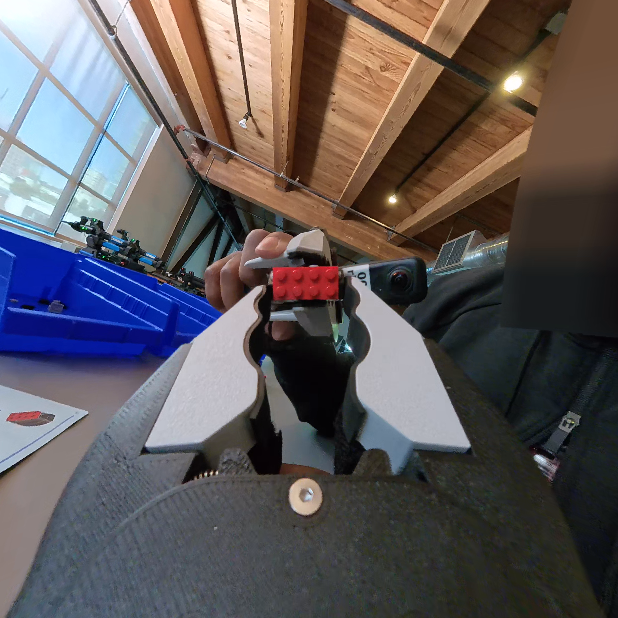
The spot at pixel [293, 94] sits 306.8 cm from the camera.
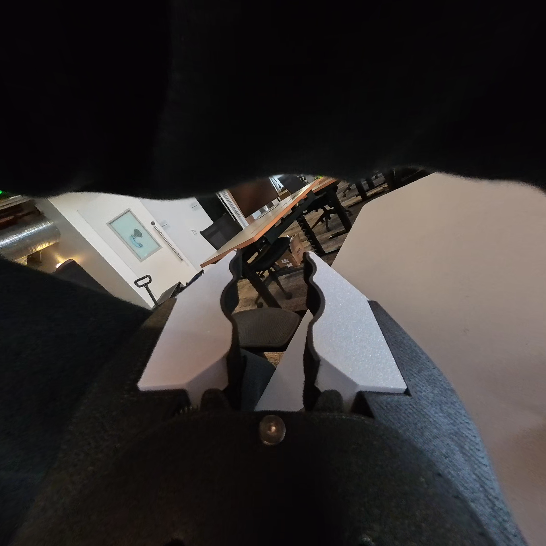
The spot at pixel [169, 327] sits 8.0 cm from the camera.
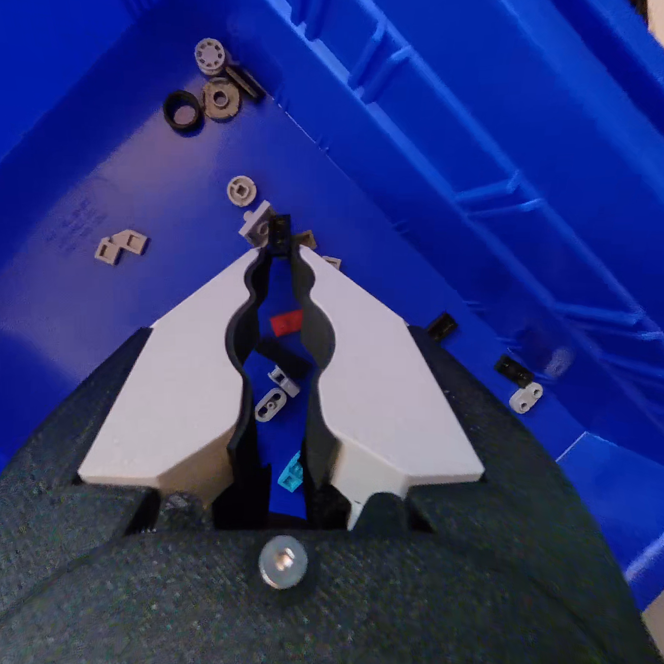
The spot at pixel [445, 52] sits 8.1 cm from the camera.
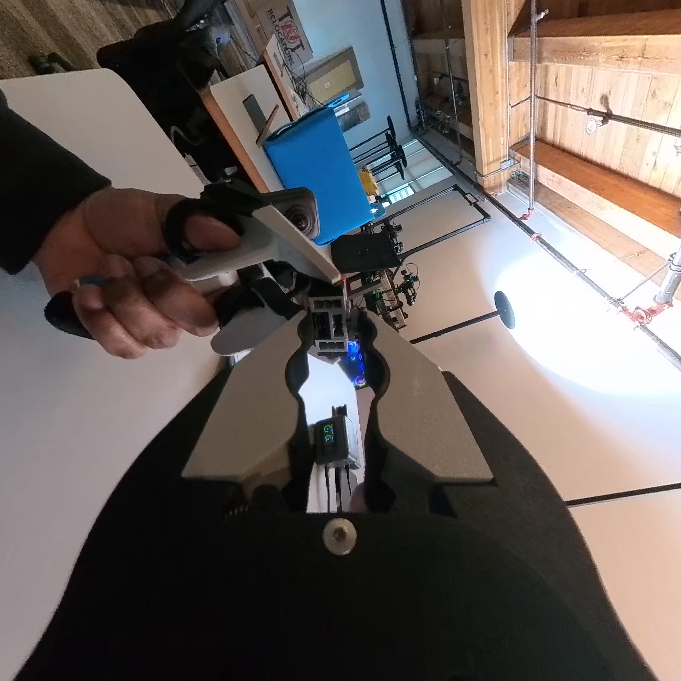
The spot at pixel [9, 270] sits 16.9 cm from the camera.
